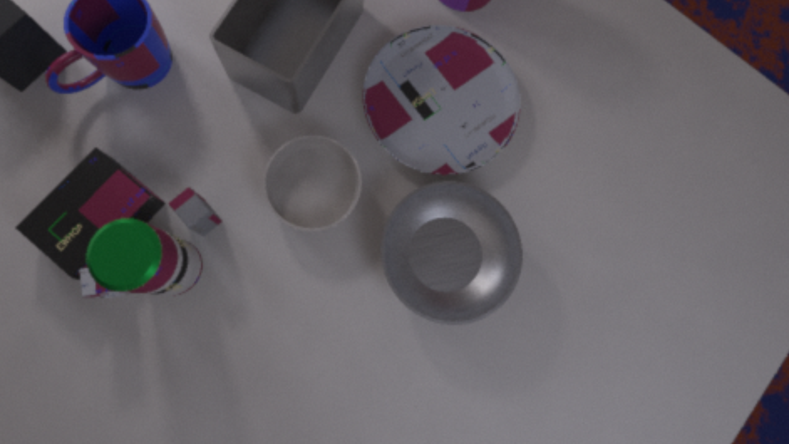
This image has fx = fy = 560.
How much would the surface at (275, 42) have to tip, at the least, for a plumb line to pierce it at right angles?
0 degrees
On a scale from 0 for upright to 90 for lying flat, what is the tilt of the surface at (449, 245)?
90 degrees
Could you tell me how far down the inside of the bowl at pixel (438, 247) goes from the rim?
3 centimeters
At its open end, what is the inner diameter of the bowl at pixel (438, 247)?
13 centimeters
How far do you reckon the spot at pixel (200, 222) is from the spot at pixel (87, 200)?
10 centimeters
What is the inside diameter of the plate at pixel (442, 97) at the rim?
16 centimeters
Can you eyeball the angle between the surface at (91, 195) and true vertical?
90 degrees
